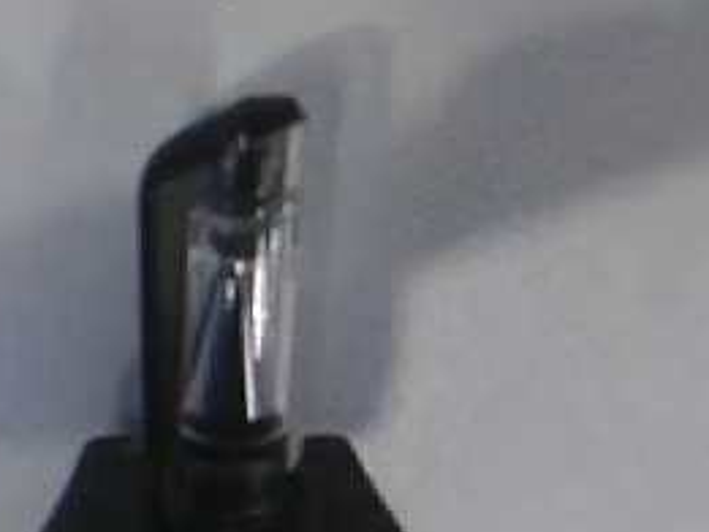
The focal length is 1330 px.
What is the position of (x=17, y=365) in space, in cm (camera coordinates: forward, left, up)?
(11.8, 3.0, -0.9)

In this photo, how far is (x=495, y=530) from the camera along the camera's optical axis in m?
0.133

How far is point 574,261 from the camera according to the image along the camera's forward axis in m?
0.123

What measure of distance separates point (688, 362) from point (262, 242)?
4.4 centimetres

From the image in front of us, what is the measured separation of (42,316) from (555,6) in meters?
0.052

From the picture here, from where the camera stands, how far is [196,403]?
0.112 m

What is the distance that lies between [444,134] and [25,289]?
3.9 cm

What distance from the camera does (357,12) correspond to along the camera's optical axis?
4.36 inches

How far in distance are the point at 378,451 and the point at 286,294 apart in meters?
0.021

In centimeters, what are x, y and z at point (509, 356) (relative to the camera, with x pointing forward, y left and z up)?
(12.6, -1.4, -0.8)

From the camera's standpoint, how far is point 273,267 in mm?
111

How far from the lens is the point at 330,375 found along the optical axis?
0.124m

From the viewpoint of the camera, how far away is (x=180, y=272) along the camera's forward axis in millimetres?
112

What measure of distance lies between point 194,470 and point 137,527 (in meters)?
0.015

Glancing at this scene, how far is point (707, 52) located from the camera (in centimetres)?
11.7

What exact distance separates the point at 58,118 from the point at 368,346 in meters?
0.035

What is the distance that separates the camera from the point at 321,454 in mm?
114

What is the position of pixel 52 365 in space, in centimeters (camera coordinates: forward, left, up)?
(11.9, 2.7, -0.9)
